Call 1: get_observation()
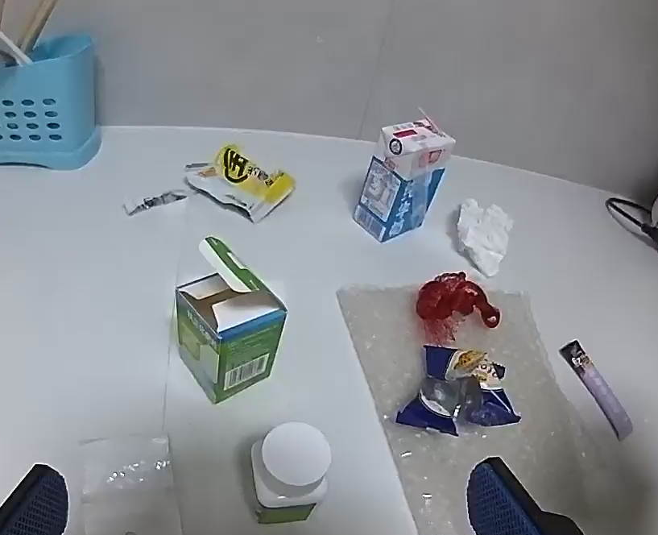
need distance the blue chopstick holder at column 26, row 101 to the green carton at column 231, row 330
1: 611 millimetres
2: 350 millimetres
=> 2
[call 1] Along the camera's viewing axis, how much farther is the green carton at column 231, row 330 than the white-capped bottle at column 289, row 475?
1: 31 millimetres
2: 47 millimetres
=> 2
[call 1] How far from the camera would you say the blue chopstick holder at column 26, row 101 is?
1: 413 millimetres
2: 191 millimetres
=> 1
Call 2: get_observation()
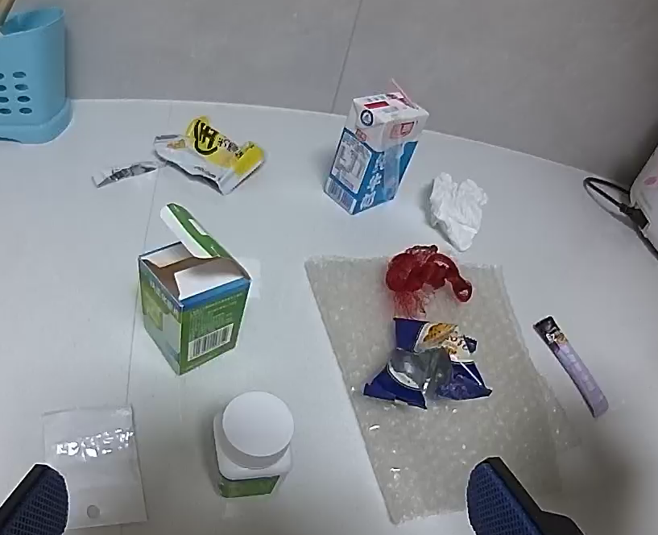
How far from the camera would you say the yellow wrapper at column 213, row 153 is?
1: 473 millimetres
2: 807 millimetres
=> 1
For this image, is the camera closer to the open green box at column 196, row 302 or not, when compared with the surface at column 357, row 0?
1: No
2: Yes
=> 2
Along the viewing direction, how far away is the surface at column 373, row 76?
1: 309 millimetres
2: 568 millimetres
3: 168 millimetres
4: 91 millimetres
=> 2
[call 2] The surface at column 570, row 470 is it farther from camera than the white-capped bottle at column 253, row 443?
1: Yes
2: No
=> 1
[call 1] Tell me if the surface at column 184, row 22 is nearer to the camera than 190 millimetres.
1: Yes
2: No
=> 2
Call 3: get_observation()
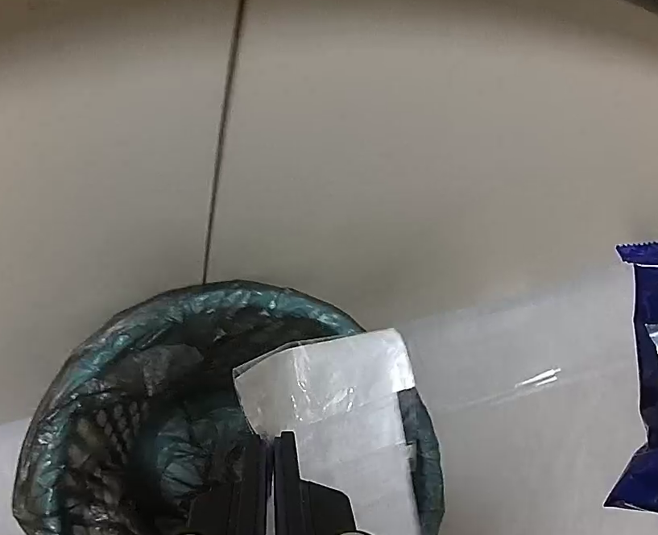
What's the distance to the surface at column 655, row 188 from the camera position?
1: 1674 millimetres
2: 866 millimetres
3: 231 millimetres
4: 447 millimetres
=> 4
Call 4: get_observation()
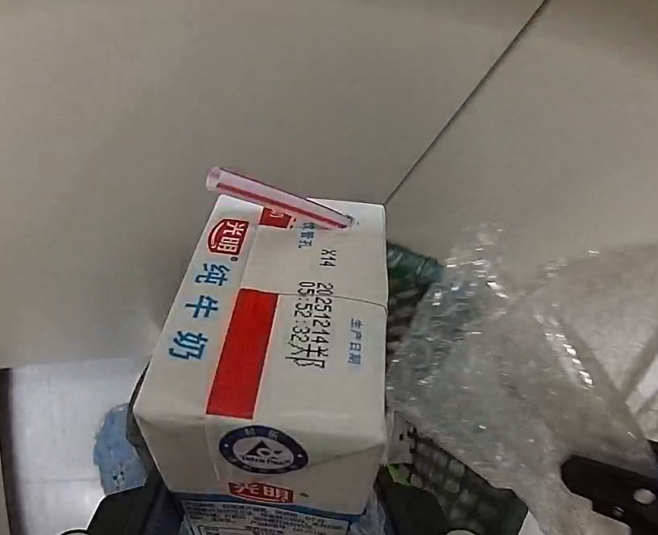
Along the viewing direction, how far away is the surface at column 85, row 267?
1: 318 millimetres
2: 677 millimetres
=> 1
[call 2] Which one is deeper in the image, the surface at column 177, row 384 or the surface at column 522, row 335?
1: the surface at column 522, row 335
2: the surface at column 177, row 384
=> 1
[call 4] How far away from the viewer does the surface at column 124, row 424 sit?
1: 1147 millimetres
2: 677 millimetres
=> 2
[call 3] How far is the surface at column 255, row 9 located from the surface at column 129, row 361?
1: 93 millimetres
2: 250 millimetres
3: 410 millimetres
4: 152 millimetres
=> 2
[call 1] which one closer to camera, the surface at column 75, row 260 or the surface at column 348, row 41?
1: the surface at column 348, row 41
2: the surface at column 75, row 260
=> 2
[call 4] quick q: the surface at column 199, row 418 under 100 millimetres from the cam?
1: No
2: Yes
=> 2
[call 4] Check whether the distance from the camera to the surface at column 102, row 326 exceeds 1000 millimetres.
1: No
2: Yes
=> 1
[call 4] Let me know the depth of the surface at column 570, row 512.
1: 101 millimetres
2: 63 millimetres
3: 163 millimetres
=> 3
